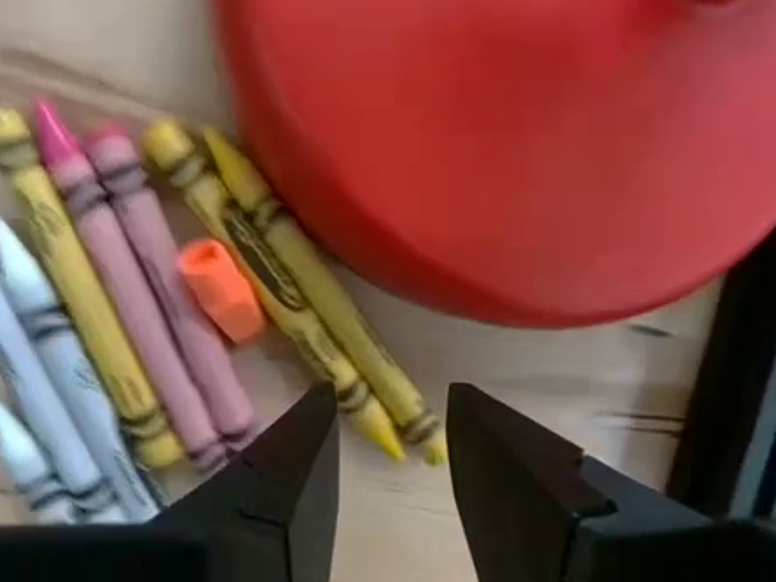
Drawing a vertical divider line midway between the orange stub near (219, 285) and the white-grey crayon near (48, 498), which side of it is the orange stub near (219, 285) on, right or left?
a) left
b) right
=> b
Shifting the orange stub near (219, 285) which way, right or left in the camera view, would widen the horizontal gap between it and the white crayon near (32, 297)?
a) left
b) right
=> b
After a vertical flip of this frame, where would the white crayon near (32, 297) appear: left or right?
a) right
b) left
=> b
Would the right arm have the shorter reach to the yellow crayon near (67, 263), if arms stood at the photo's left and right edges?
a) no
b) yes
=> a
